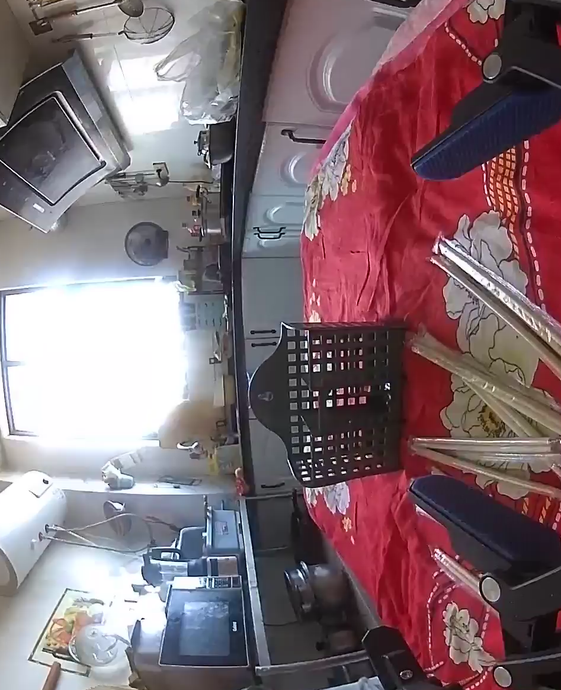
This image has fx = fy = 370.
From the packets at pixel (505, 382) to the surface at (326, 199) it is 49.1 centimetres.
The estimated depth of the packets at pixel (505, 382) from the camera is 21.5 centimetres.
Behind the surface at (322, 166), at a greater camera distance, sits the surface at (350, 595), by 40.8 centimetres.
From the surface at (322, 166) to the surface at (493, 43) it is 50.6 centimetres.
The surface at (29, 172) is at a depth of 110.8 centimetres.
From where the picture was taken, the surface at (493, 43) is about 15.4 centimetres away.
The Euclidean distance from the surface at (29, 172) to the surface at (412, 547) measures 168.8 centimetres.
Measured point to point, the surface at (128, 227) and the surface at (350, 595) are 241.4 centimetres apart.
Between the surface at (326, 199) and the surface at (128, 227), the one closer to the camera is the surface at (326, 199).
